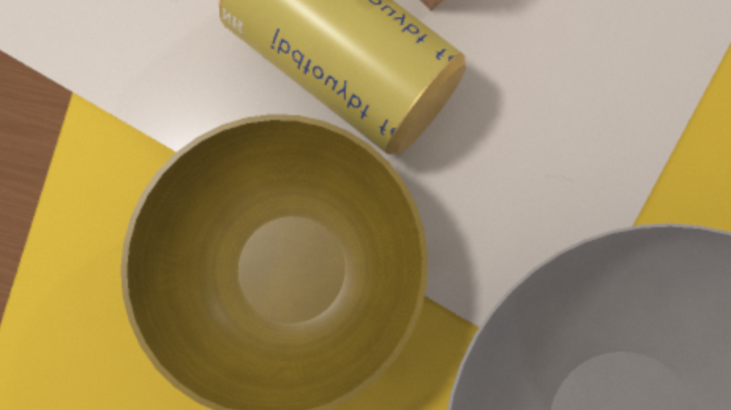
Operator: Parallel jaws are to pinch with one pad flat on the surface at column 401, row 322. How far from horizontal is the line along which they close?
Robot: 20°
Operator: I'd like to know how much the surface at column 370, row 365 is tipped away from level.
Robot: 70°
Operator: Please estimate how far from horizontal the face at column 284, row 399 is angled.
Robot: 69°
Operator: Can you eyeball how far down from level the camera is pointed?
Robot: 81°
